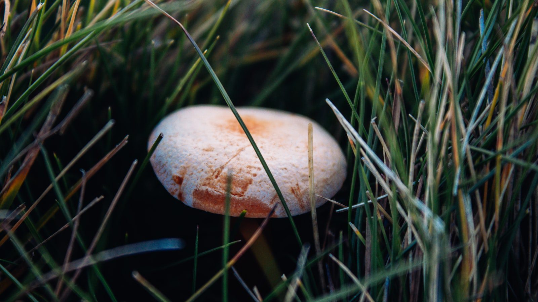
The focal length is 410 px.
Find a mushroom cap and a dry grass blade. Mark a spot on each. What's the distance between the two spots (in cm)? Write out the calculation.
Mushroom cap: at (235, 155), depth ~ 11.6 cm
Dry grass blade: at (313, 203), depth ~ 11.4 cm
Difference across the image ~ 2.6 cm
Depth difference = 11.6 - 11.4 = 0.2 cm
Straight-line distance = sqrt(difference across the image**2 + depth difference**2) = sqrt(2.6**2 + 0.2**2) = 2.6 cm
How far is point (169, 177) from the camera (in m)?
0.117
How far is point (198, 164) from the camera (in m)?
0.114
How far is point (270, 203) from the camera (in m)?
0.112
